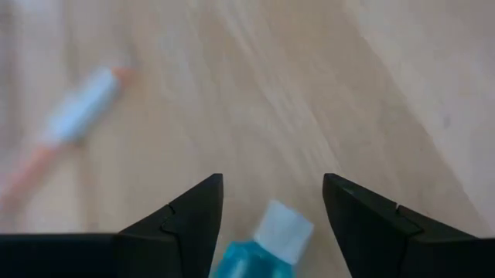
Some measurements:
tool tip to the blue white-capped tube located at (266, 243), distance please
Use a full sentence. From the end effector fingertips to the blue white-capped tube located at (266, 243) it is 36 mm.
